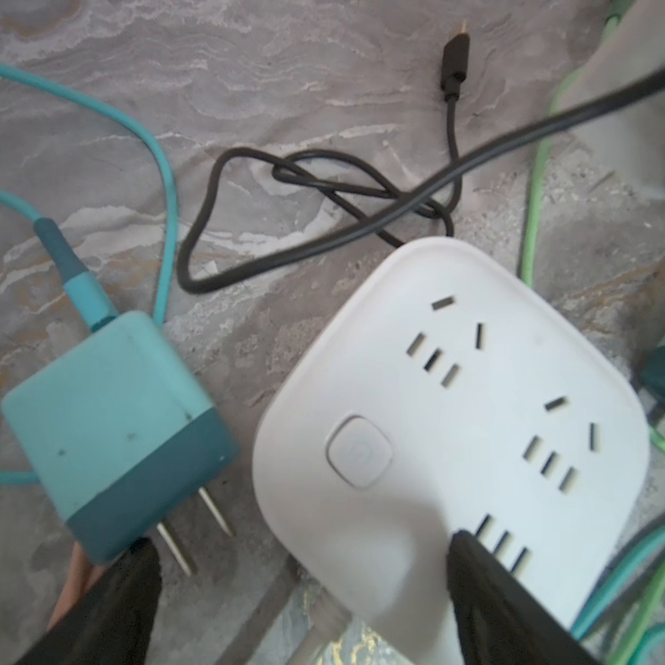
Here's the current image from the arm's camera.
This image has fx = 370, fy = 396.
Input: From the tips of the fingers, how far forward along the approach axis is the teal plug? (in cm) Digits only.
Output: 0.9
Input: What left-right and up-down translation of the end effector aligns it with the white socket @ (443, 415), leaving depth alone? (in cm)
Output: right: 3.9, then up: 2.4
Input: Up or down in my own frame, to aim at the teal plug?
Output: up
Input: Operator check: the teal plug left or right of TCP?
Output: left
